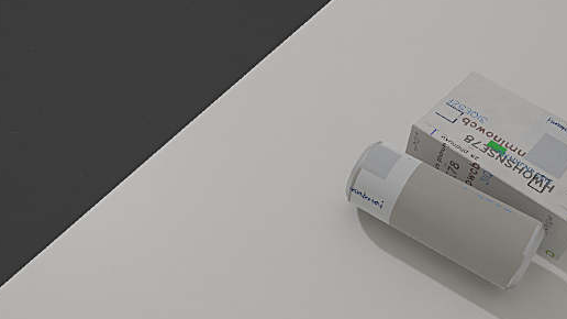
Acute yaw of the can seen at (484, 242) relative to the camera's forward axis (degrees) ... 54
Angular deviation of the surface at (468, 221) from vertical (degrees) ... 60
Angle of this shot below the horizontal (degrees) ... 51
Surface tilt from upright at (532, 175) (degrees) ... 90
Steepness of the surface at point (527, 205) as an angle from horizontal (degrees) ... 89
